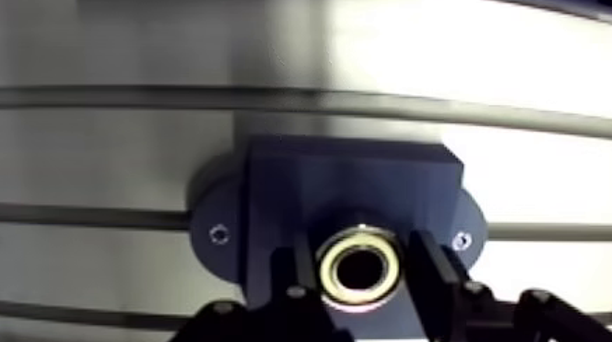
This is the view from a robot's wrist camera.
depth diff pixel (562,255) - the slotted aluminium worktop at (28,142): 3.8 cm
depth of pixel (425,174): 18.4 cm
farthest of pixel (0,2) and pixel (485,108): pixel (485,108)
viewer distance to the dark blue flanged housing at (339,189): 18.3 cm
